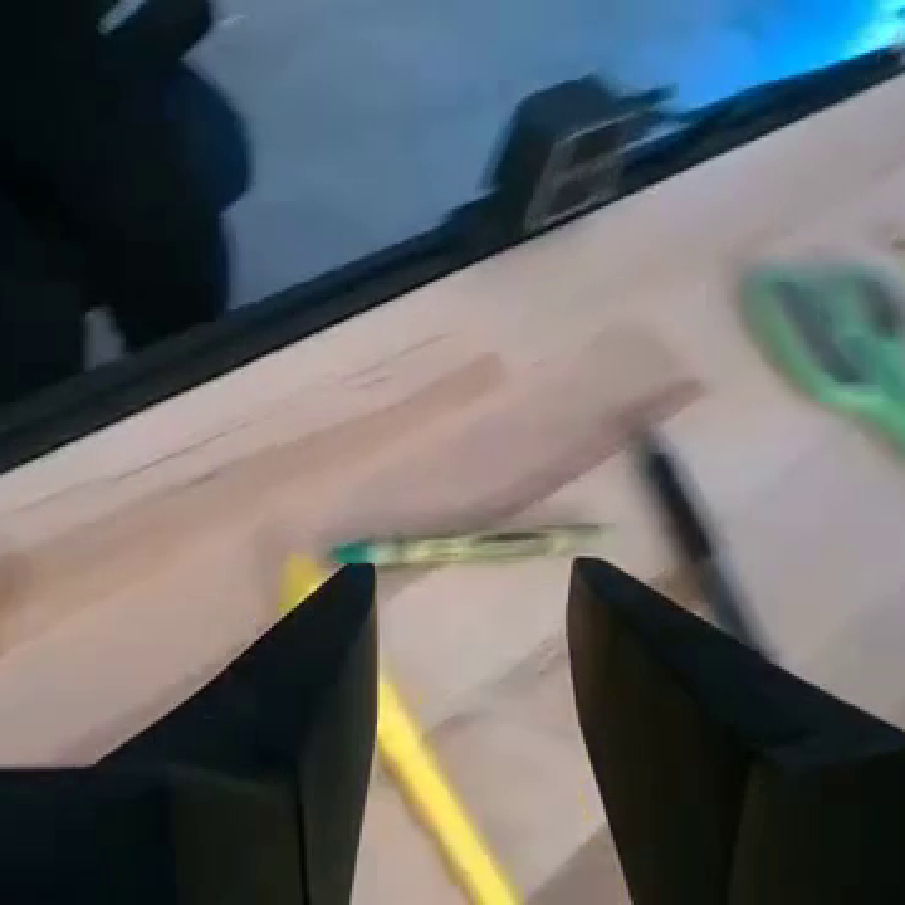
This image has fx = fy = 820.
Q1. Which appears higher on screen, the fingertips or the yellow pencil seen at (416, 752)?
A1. The fingertips.

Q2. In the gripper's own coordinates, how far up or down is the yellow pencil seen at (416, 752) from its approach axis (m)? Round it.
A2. Down by 0.10 m.

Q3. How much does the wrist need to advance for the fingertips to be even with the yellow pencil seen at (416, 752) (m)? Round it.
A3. Roughly 0.08 m.

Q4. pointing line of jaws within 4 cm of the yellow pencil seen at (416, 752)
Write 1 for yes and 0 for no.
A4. 0

